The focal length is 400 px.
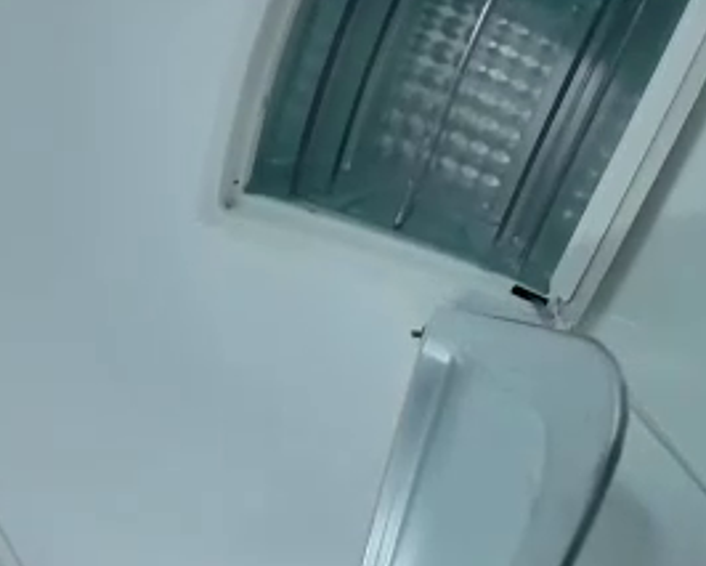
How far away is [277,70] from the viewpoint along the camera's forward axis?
253 millimetres

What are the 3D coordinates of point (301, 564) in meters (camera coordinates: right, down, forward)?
(-0.192, 0.755, 0.965)

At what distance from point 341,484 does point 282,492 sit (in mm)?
150

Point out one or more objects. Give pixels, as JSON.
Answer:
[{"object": "tray", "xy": [492, 474]}]

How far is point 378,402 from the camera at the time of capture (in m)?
0.761

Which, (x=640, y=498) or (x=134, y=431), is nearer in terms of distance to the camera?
(x=640, y=498)

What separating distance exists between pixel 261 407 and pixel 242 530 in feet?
1.374

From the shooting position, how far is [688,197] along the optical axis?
17.5cm

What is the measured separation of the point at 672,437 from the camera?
126mm

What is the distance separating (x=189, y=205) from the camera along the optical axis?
2.332 ft

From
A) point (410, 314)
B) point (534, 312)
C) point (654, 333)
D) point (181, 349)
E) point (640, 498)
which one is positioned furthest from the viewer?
point (181, 349)

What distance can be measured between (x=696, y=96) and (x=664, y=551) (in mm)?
246

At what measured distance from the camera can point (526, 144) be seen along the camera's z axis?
1.309 feet

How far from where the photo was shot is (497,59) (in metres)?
0.393

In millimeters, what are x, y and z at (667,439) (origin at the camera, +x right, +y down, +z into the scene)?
(135, 62, 129)

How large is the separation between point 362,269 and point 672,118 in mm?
206

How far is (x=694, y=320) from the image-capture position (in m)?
0.142

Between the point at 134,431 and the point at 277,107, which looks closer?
the point at 277,107
